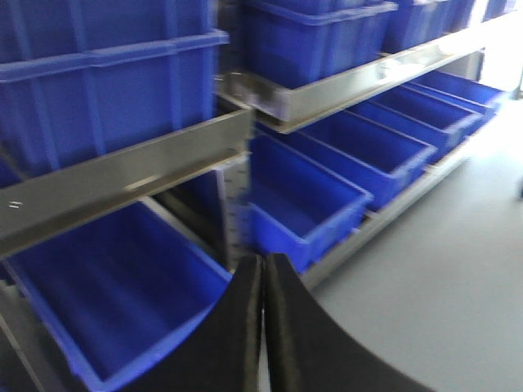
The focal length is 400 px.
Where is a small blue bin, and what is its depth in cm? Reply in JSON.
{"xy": [120, 287], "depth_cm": 102.0}
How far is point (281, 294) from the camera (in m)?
0.092
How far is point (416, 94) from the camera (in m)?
2.086
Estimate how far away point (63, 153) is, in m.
0.571
